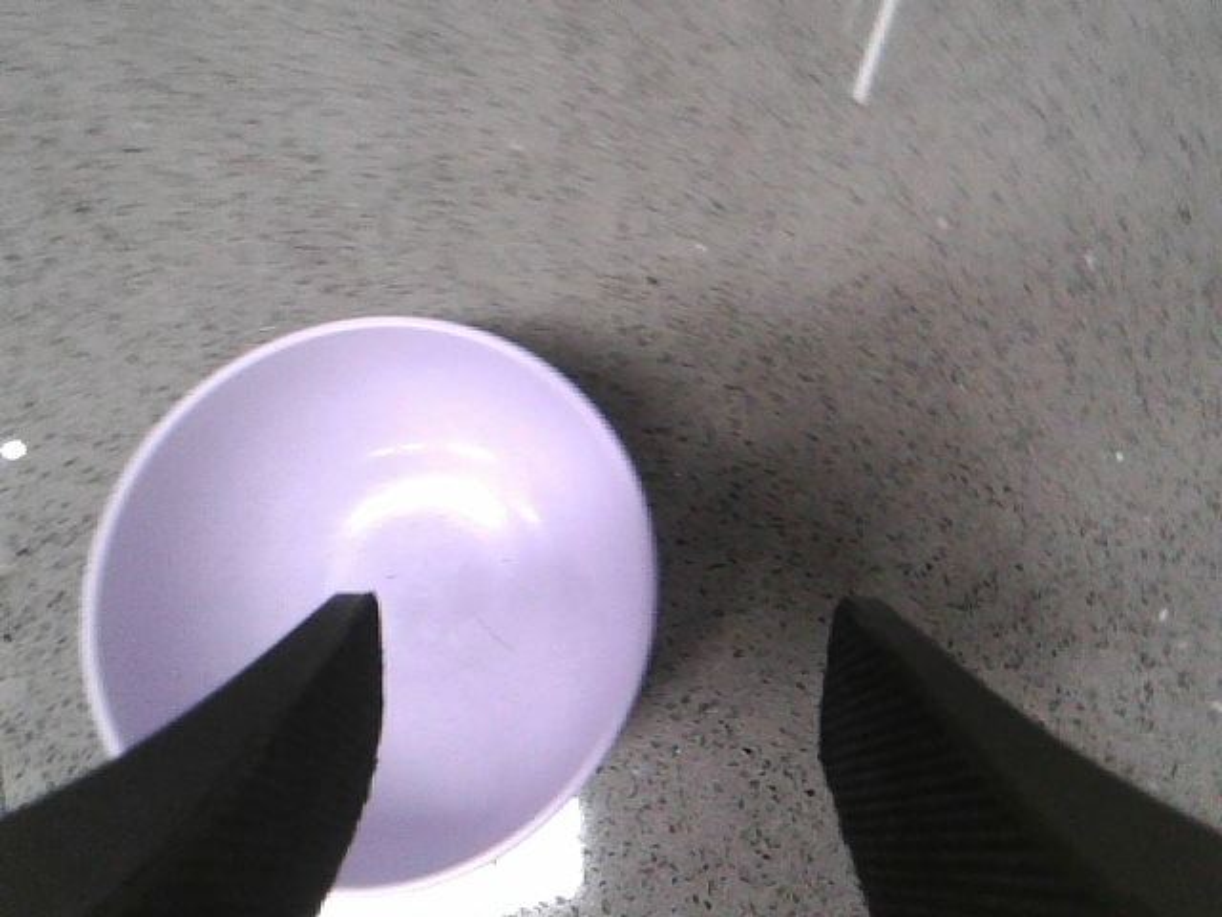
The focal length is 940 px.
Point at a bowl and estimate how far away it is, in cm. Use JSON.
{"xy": [405, 459], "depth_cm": 27.4}
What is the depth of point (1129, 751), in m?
0.26
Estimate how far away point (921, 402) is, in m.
0.28
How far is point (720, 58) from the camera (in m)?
0.31
